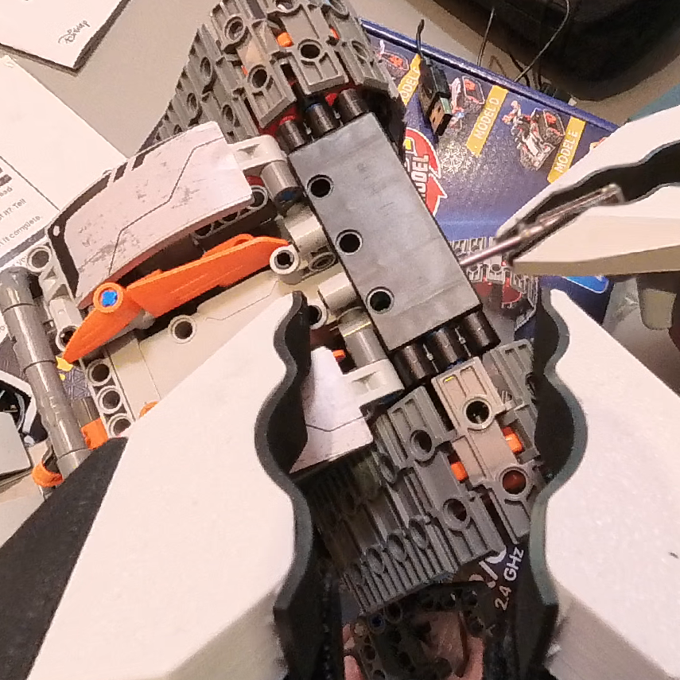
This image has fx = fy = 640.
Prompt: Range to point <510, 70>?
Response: 0.403 meters.

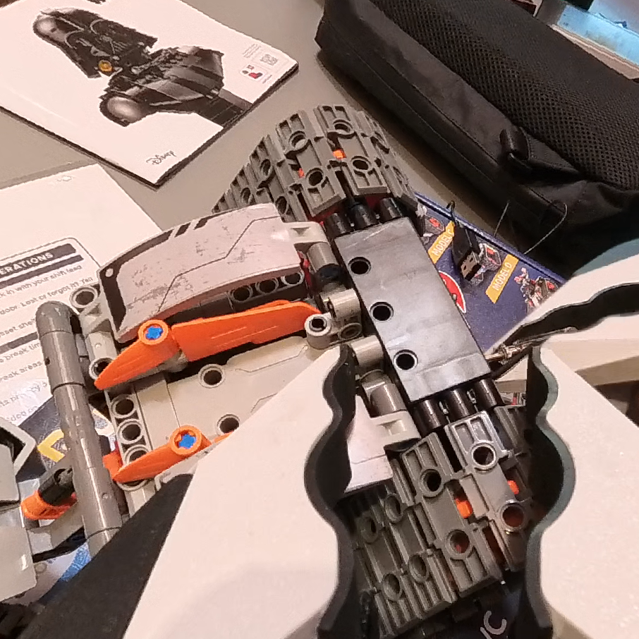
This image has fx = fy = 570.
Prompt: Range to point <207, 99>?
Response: 0.489 meters.

